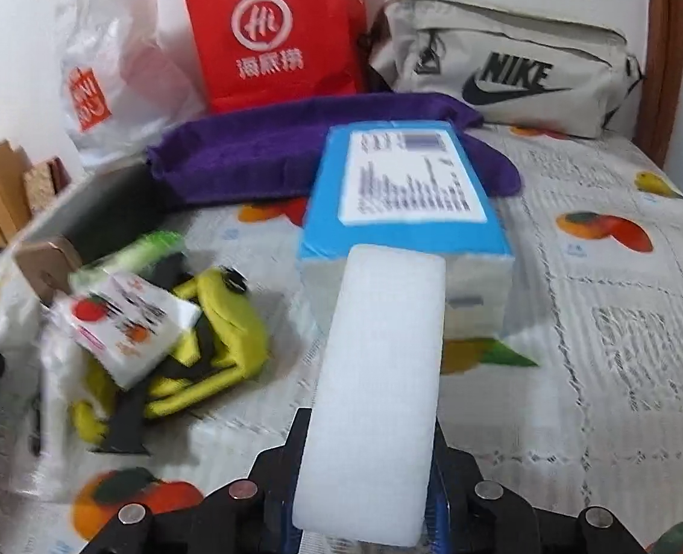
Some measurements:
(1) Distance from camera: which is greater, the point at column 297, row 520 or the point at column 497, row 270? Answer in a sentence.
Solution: That would be the point at column 497, row 270.
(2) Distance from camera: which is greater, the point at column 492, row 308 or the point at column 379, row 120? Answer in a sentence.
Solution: That would be the point at column 379, row 120.
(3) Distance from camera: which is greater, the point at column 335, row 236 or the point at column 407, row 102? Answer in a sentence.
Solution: That would be the point at column 407, row 102.
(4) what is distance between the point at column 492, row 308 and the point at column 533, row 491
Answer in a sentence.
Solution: They're about 8.1 centimetres apart.
